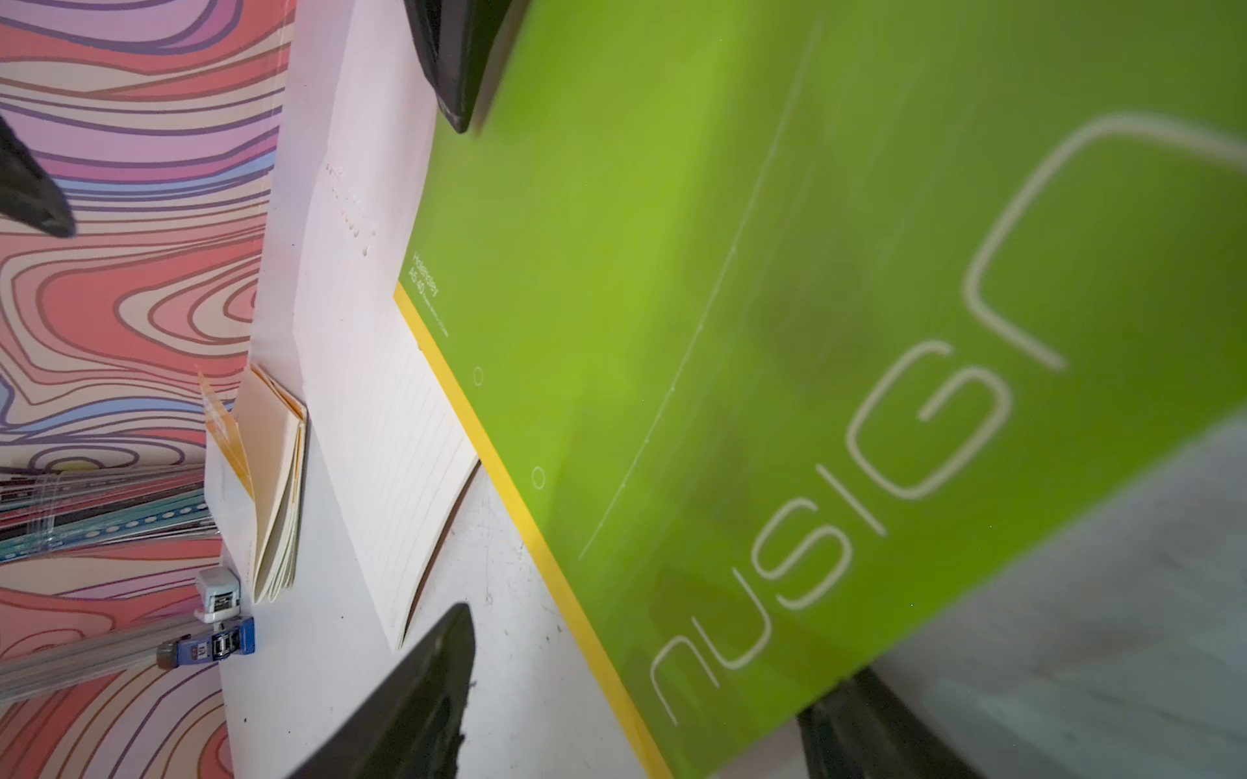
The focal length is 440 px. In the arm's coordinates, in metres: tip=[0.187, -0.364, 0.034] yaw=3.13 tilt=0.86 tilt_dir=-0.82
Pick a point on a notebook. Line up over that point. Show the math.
Notebook: at (257, 493)
Spot straight below the gripper: (692, 593)
Error right in the picture: about -0.386 m
Error up in the picture: about -0.002 m
Picture right, in the arm's axes = (cos(yaw), sin(yaw)) = (cos(3.13), sin(3.13)) = (-1.000, 0.012)
Picture up, in the arm's axes = (-sin(yaw), cos(yaw)) = (-0.012, -1.000)
Move = error right * picture right + error up * picture up = -0.386 * (-1.000, 0.012) + (-0.002) * (-0.012, -1.000) = (0.386, -0.003) m
Target = tip + move = (0.187, -0.364) + (0.386, -0.003) = (0.573, -0.367) m
Length of the move = sqrt(0.386^2 + (-0.003)^2) = 0.386 m
Lined up to begin with (within 0.02 m)? 0.386 >= 0.02, so no
